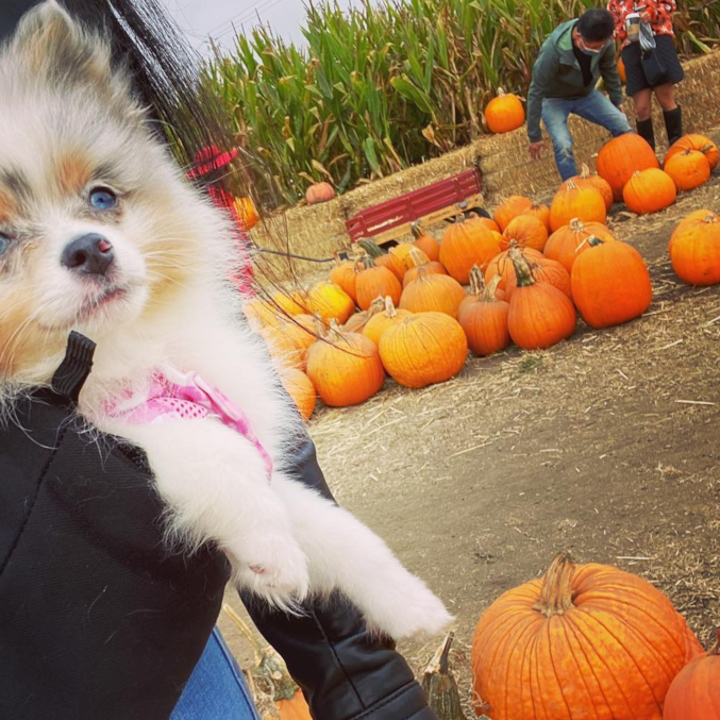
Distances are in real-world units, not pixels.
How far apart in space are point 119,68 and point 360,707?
2.71 ft

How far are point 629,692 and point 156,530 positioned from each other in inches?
66.7

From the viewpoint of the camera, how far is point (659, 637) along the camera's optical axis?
2.14m

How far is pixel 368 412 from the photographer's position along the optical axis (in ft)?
17.9

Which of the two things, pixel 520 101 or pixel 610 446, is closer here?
pixel 610 446

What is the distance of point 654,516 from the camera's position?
3077 millimetres

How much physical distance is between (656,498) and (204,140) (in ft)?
8.23

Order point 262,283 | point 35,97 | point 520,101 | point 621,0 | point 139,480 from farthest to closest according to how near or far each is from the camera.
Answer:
point 520,101 > point 621,0 > point 262,283 > point 35,97 > point 139,480

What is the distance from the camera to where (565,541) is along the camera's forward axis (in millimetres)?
3134

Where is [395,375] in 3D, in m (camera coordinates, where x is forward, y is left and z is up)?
(5.51, -0.22, -0.10)

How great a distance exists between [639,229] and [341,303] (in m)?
2.20

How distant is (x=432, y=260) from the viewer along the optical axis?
674cm

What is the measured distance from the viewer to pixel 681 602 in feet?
8.61

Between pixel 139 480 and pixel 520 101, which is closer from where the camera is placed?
pixel 139 480

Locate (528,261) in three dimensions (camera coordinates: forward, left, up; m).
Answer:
(5.35, -1.00, 0.58)

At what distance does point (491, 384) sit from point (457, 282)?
1362 millimetres

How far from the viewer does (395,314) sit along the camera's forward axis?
5.57 meters

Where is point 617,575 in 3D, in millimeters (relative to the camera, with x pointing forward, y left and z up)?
(2304, -673, -567)

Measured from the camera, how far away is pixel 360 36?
11071mm

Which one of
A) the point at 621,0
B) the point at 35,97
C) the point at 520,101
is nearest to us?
the point at 35,97

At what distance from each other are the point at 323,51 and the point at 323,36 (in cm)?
20

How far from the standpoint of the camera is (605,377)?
177 inches

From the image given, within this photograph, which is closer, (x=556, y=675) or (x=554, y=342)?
(x=556, y=675)
